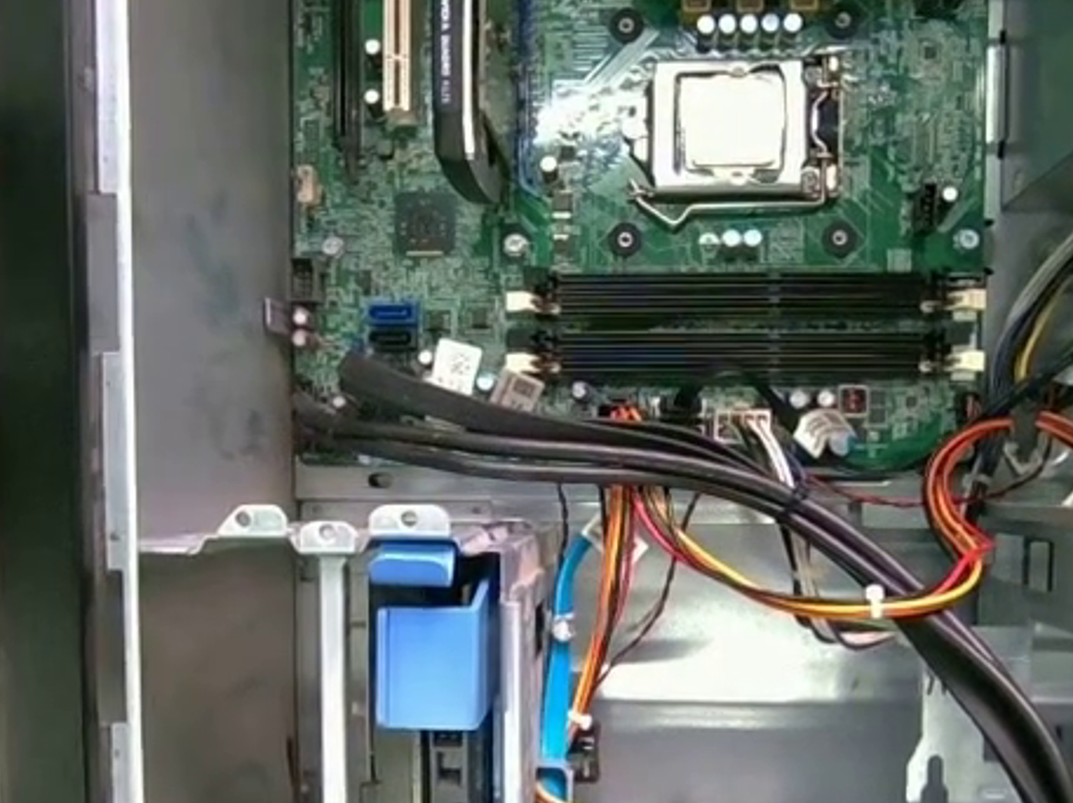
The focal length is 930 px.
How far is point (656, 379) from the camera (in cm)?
32.3
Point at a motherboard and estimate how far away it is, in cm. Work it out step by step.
Location: (679, 189)
Edges: (297, 208), (983, 214)
Apparent size = sqrt((983 - 297)**2 + (214 - 208)**2) = 686 px
Physical size ~ 24.1 cm
Distance from the camera = focal length * physical size / apparent size = 930 * 24.1 / 686 = 32.7 cm
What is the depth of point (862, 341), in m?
0.320
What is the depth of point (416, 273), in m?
0.332
